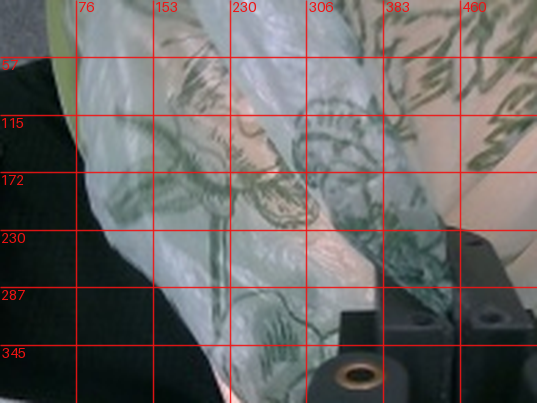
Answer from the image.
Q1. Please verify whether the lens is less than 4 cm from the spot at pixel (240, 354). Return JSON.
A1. {"result": false}

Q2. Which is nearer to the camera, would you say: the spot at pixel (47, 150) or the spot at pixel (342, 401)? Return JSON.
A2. {"result": "spot at pixel (342, 401)"}

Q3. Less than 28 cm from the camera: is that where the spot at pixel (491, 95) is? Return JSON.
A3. {"result": true}

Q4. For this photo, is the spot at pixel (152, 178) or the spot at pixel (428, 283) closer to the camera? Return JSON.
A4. {"result": "spot at pixel (428, 283)"}

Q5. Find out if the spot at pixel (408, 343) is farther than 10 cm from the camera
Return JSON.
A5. {"result": false}

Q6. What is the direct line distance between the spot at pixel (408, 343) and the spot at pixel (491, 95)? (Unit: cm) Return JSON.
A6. {"result_cm": 9.6}

